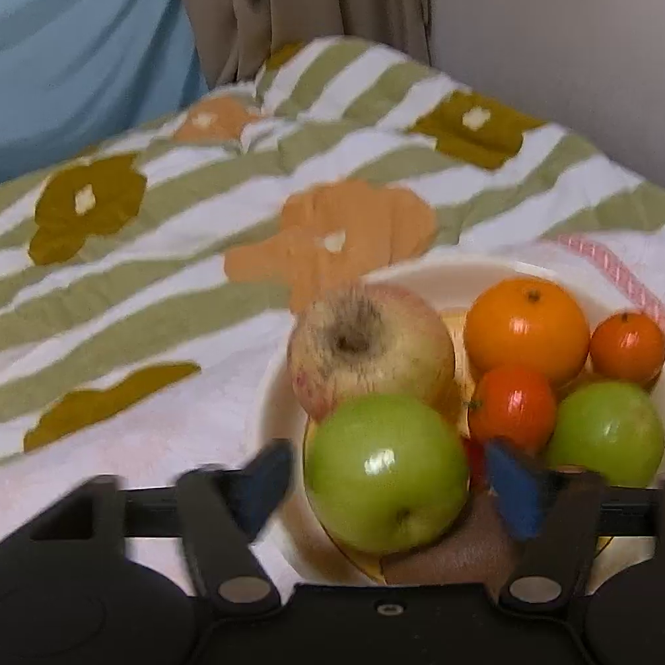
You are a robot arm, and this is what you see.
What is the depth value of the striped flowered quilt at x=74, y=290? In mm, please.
599 millimetres

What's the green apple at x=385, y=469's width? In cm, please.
5.2 centimetres

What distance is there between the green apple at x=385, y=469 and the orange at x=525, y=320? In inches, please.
4.2 inches

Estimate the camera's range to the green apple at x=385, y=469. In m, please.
0.142 metres

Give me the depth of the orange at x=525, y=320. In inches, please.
8.5 inches

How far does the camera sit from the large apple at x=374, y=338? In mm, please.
197 millimetres

